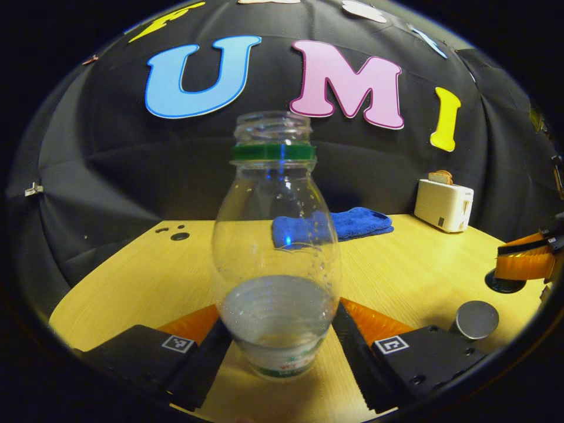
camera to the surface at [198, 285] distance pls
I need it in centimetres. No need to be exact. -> 26cm.
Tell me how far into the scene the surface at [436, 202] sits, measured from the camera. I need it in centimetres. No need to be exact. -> 47cm.
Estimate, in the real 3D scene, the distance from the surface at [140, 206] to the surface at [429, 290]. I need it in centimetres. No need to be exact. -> 75cm.
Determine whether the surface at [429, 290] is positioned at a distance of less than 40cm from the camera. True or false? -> True.
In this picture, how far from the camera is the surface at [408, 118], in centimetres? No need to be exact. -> 44cm.
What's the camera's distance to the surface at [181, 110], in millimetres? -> 357mm.
